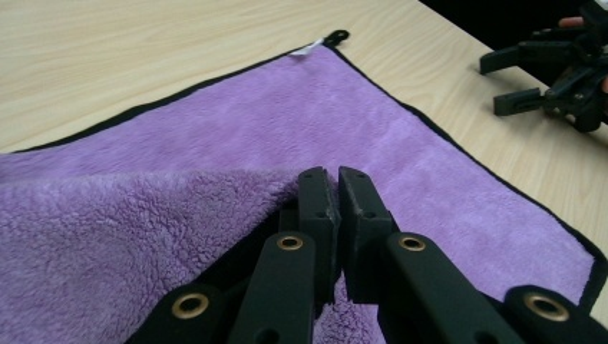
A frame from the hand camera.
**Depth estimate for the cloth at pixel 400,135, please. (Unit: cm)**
~26.0 centimetres.

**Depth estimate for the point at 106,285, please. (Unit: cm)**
~12.0 centimetres.

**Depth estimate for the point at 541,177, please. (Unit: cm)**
~29.2 centimetres.

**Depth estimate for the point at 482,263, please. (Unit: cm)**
~21.1 centimetres.

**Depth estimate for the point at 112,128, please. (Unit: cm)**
~18.9 centimetres.

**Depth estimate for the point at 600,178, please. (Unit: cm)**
~32.1 centimetres.

